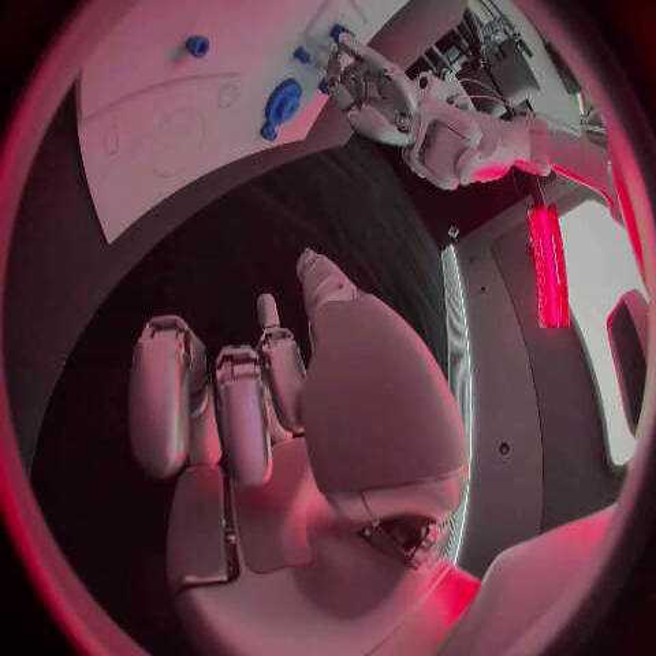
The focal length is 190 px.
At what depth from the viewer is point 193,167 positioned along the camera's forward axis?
15.0cm

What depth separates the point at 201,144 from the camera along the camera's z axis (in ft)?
0.446
